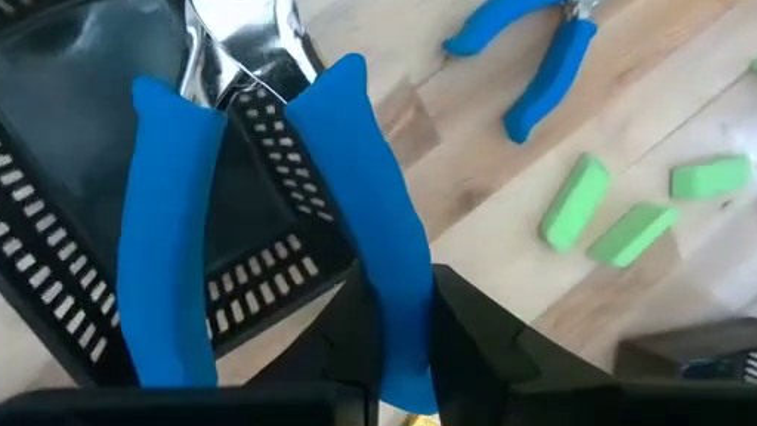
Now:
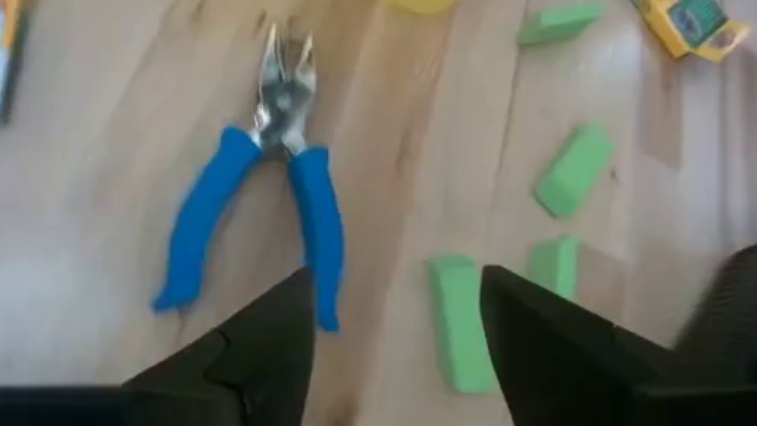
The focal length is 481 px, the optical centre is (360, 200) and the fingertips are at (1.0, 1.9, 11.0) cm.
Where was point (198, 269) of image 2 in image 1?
[484, 44]
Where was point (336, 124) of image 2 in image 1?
[609, 20]
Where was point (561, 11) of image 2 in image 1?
out of view
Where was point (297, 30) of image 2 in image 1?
out of view
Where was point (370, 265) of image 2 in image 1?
[553, 127]
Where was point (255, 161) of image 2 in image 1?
[557, 3]
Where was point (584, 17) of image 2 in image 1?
out of view
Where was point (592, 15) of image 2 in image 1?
out of view
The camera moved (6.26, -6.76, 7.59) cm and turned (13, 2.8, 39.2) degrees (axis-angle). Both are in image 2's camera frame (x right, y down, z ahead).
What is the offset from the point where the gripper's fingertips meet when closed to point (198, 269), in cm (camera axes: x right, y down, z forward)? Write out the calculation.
In image 1: (484, 44)
Lens distortion: small
Without the rotation = (484, 44) rotated by (-13, -2.8, -39.2) degrees = (371, 119)
Shift in x = 371 − 198 = 173 px
Pixels from centre = 371 − 360 = 11 px
Depth = (focal length × move right − pixels from centre × move ahead) ÷ shift = (481 × 6.26 − 11 × 7.59) ÷ 173 = (3011.06 − 83.49) ÷ 173 = 2927.57 ÷ 173 = 16.9 cm
Right of the camera = (x − centre x) × depth ÷ focal length = (198 − 360) × 16.9 ÷ 481 = -5.7 cm
Down from the camera = (y − centre y) × depth ÷ focal length = (269 − 200) × 16.9 ÷ 481 = 2.4 cm
From the fingertips = (right, down, depth) − fingertips = (-5.7, 2.4, 16.9) − (1.0, 1.9, 11.0) = (-6.7, 0.5, 5.9) cm
Between the fingers? no
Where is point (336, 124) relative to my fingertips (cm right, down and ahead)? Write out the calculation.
In image 1: (609, 20)
Lens distortion: small
Without the rotation = (609, 20) rotated by (-13, -2.8, -39.2) degrees = (444, 35)
Shift in x = 444 − 336 = 108 px
Pixels from centre = 444 − 360 = 84 px
Depth = (focal length × move right − pixels from centre × move ahead) ÷ shift = (481 × 6.26 − 84 × 7.59) ÷ 108 = (3011.06 − 637.56) ÷ 108 = 2373.5 ÷ 108 = 22.0 cm
Right of the camera = (x − centre x) × depth ÷ focal length = (336 − 360) × 22.0 ÷ 481 = -1.1 cm
Down from the camera = (y − centre y) × depth ÷ focal length = (124 − 200) × 22.0 ÷ 481 = -3.5 cm
From the fingertips = (right, down, depth) − fingertips = (-1.1, -3.5, 22.0) − (1.0, 1.9, 11.0) = (-2.1, -5.4, 11.0) cm
Between the fingers? no
